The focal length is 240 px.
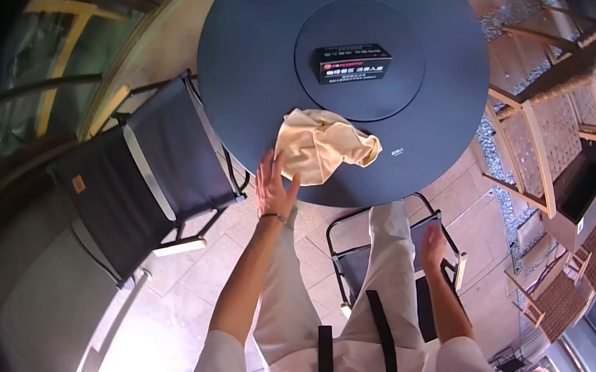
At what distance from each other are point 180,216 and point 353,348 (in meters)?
0.77

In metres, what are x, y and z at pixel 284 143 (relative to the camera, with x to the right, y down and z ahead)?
(-0.031, -0.099, 0.548)

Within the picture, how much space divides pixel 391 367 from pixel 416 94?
644 millimetres

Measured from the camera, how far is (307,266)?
126.4 cm

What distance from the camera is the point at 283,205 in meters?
0.50

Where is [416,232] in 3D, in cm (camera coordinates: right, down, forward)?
(45.1, 17.8, 81.6)

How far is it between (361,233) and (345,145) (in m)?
0.72

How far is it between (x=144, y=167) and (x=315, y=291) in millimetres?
1109

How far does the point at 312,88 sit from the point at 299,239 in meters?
0.87

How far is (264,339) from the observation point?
1.445 feet

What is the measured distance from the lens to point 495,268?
4.416 ft

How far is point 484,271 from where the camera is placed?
1354mm

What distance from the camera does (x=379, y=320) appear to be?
0.46m

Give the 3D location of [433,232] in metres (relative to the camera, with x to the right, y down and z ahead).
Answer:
(0.364, 0.125, 0.556)

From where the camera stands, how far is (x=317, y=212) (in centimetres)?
115.9

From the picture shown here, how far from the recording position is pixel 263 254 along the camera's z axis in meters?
0.43

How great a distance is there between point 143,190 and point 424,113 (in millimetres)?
954

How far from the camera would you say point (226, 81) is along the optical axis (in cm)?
92.2
